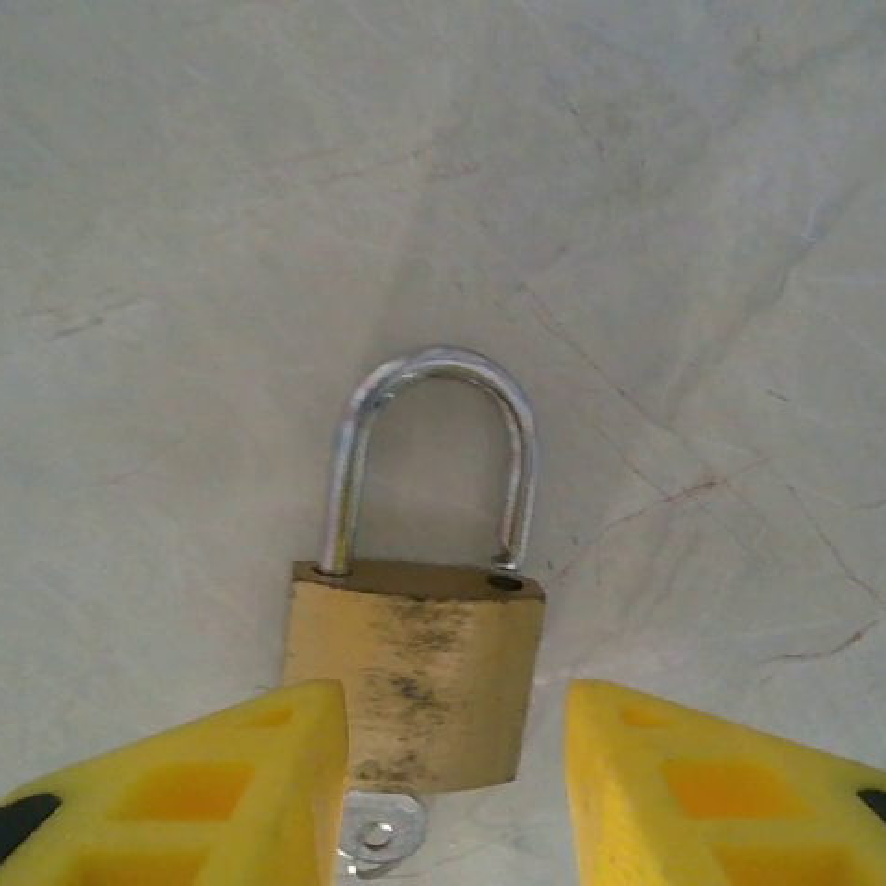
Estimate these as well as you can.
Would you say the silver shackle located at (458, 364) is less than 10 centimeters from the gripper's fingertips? yes
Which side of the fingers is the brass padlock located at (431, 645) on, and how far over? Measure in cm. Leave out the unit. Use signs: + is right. -0.4
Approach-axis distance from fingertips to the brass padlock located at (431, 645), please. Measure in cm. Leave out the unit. 3.3
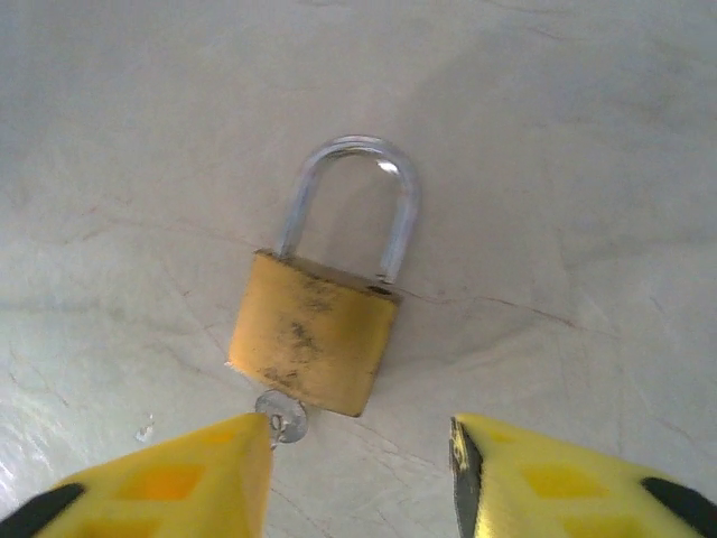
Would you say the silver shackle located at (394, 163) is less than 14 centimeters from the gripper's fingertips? yes
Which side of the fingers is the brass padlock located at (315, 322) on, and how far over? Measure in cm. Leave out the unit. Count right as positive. -1.3
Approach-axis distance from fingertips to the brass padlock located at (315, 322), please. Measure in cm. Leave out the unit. 4.2
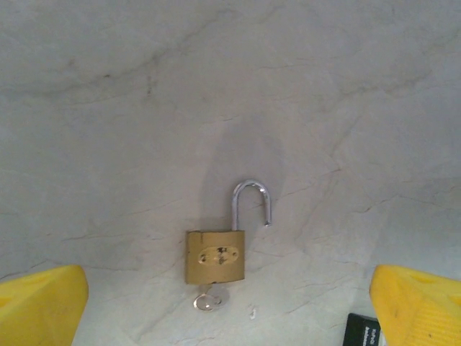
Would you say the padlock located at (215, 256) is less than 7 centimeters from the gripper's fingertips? no
